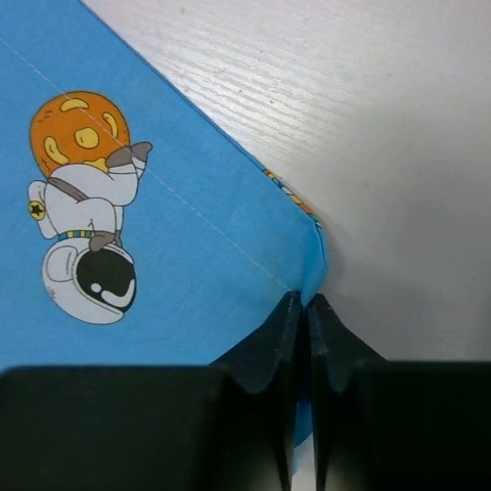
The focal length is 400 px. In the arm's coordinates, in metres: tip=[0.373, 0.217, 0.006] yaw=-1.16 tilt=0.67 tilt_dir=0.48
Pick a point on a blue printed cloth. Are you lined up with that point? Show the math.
Blue printed cloth: at (141, 242)
Where the gripper would land if lowered vertically: (303, 300)
Error right in the picture ~ -0.059 m
Error up in the picture ~ 0.022 m
Picture right, in the arm's axes = (cos(yaw), sin(yaw)) = (cos(-1.16), sin(-1.16)) = (0.399, -0.917)
Picture up, in the arm's axes = (-sin(yaw), cos(yaw)) = (0.917, 0.399)
Move = error right * picture right + error up * picture up = -0.059 * (0.399, -0.917) + 0.022 * (0.917, 0.399) = (-0.003, 0.063) m
Target = tip + move = (0.373, 0.217) + (-0.003, 0.063) = (0.370, 0.280) m
Distance to move = sqrt((-0.003)**2 + 0.063**2) = 0.063 m
Lined up (within 0.02 m)? 0.063 >= 0.02, so no
